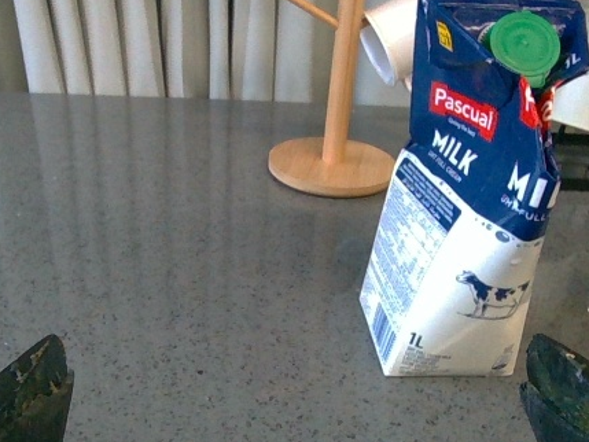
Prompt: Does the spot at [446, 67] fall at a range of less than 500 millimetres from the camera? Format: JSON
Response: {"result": true}

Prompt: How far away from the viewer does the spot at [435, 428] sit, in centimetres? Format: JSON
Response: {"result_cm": 27.5}

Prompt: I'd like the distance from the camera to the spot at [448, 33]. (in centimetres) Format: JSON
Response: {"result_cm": 24.9}

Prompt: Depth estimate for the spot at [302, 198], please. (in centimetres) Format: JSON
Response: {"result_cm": 49.9}

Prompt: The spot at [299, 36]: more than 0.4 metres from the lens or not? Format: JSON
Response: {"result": true}

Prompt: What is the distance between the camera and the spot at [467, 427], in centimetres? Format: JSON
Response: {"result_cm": 27.8}

